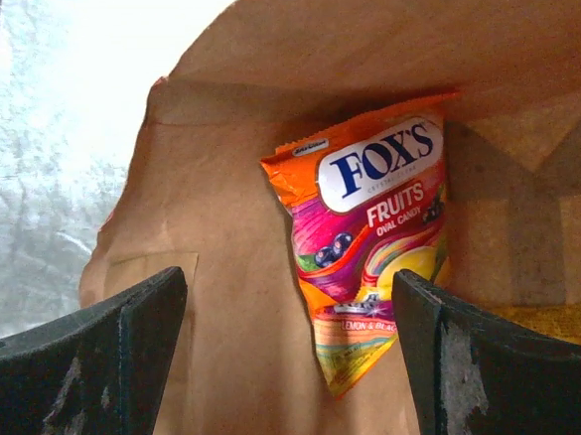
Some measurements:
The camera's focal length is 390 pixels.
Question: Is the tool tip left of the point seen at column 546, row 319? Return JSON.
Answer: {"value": true}

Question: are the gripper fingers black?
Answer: Yes, both gripper fingers are black.

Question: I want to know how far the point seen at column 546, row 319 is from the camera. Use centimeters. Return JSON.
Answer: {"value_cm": 27.1}

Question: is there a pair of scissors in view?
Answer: No, there are no scissors in view.

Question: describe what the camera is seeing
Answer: A colourful Fox's fruit candy packet sits inside a brown cardboard box, with two black gripper fingers at the bottom of the view.

